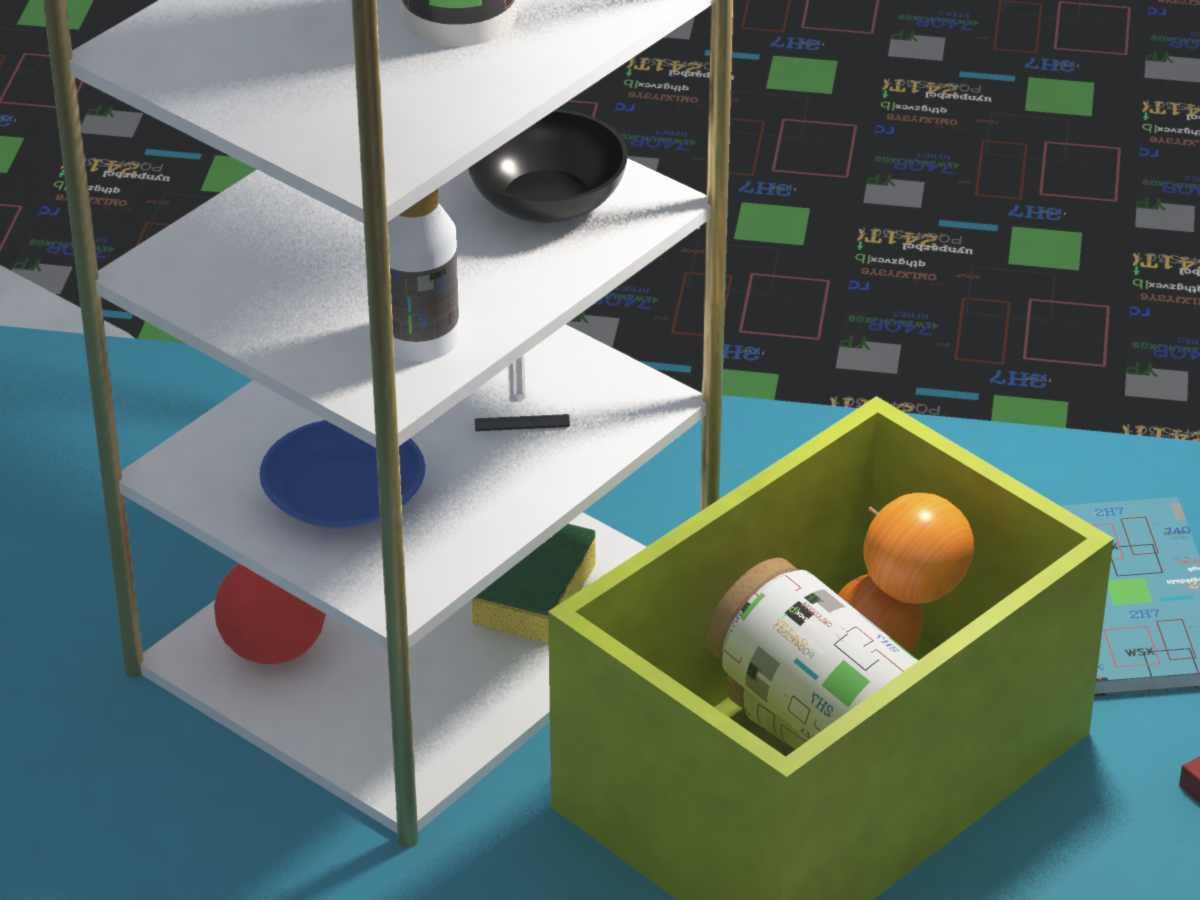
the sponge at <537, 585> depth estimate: 232 cm
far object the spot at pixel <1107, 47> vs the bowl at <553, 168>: the spot at pixel <1107, 47>
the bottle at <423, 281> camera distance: 200 cm
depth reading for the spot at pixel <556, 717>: 216 cm
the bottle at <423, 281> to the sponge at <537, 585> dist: 37 cm
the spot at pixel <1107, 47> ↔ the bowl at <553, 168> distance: 200 cm
